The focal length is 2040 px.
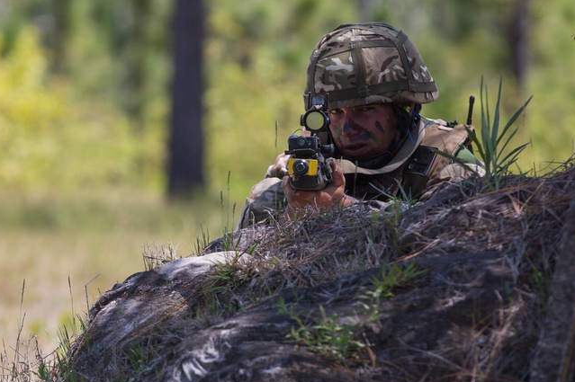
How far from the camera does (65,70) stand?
6780 cm

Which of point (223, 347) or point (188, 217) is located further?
point (188, 217)

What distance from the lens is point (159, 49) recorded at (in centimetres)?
5996

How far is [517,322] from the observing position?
5.72 m

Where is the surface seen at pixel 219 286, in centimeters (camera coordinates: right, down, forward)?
(-24, 33, 709)

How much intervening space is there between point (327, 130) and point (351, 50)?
42 centimetres

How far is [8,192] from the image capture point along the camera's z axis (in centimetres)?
3323

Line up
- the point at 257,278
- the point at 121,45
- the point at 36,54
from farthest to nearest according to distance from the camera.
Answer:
the point at 121,45, the point at 36,54, the point at 257,278

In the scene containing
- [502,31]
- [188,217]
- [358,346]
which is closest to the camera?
[358,346]

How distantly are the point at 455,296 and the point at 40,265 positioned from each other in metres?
13.8

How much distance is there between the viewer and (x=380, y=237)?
6831 mm

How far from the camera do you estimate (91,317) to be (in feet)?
25.0

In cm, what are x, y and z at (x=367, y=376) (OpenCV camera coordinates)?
(23, 52, 577)

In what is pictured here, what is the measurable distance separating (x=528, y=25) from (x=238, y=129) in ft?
23.5

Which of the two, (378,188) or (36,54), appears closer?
(378,188)

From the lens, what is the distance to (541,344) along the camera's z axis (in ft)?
17.6

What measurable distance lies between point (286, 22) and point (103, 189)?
14.7m

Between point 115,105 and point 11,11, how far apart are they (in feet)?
18.9

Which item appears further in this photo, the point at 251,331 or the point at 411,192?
the point at 411,192

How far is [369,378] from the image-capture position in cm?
574

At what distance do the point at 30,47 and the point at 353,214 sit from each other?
140 feet

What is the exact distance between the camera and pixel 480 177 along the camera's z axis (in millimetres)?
7133

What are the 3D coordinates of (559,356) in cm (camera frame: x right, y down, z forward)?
(70, 43, 531)
